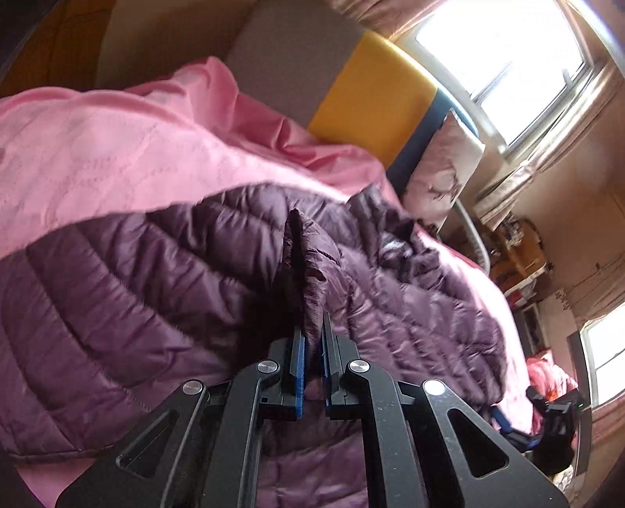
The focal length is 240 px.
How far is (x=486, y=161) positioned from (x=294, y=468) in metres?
1.902

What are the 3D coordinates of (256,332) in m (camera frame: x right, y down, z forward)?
(-0.037, 0.047, 0.151)

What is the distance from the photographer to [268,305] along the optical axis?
16.7cm

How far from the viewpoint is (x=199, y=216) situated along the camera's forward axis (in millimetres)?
175

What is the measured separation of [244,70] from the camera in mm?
602

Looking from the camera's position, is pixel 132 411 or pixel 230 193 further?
pixel 230 193

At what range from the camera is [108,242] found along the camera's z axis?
123 millimetres

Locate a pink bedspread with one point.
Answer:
[97, 148]

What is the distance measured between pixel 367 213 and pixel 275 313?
6.60 inches

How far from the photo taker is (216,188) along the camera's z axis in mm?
240

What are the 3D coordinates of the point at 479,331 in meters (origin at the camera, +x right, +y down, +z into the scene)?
(0.253, 0.107, 0.296)

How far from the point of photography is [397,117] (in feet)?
2.597

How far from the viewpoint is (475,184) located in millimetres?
1419

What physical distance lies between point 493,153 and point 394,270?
5.655 ft

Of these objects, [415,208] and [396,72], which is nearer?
[396,72]

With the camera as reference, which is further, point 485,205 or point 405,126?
point 485,205

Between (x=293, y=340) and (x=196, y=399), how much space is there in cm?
4.8

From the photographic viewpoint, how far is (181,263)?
14.7 centimetres
